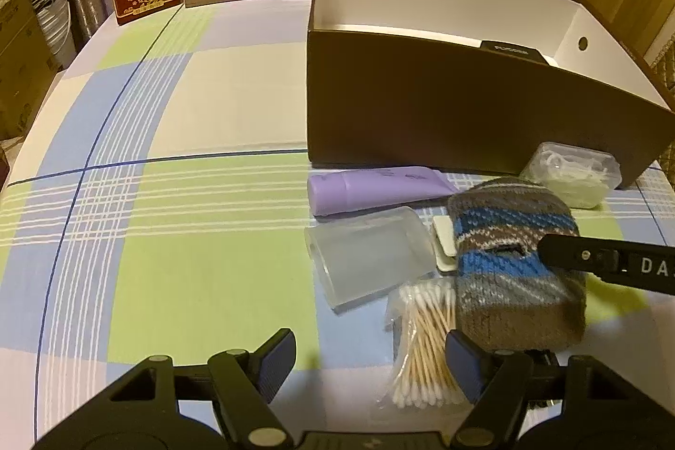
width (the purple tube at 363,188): 2.9 cm
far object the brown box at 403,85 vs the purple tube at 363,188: the purple tube
